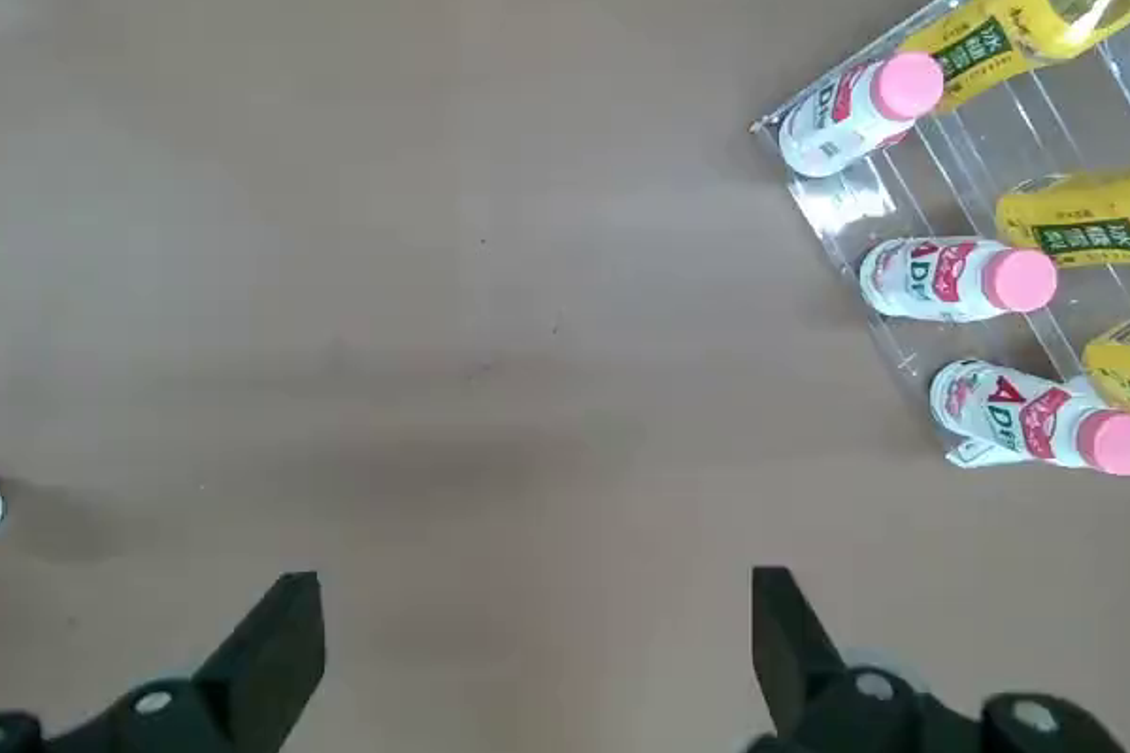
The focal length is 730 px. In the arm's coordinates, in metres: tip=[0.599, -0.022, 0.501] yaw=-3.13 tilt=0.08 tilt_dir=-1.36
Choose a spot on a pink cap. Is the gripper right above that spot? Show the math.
Pink cap: at (906, 87)
Where the gripper would land: (584, 356)
Error right in the picture ≈ 0.198 m
Error up in the picture ≈ 0.181 m
Picture right, in the arm's axes = (cos(yaw), sin(yaw)) = (cos(-3.13), sin(-3.13)) = (-1.000, -0.012)
Picture up, in the arm's axes = (-sin(yaw), cos(yaw)) = (0.012, -1.000)
Move = error right · picture right + error up · picture up = 0.198 · (-1.000, -0.012) + 0.181 · (0.012, -1.000) = (-0.196, -0.183) m
Target = tip + move = (0.599, -0.022) + (-0.196, -0.183) = (0.403, -0.205) m
Distance to move = √((-0.196)² + (-0.183)²) = 0.268 m
Lined up (within 0.02 m)? 0.268 ≥ 0.02, so no
